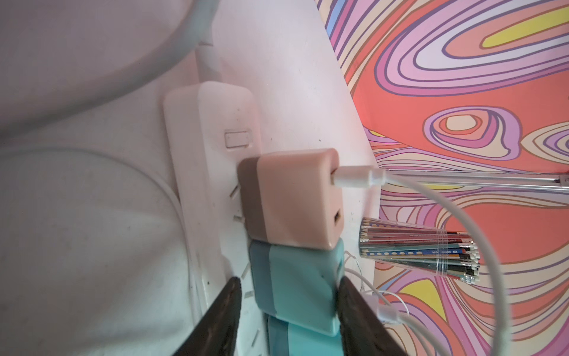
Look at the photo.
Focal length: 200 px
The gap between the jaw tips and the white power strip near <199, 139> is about 3 in.
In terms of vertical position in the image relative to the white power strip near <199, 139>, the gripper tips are further down.
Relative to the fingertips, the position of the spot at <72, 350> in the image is lower.
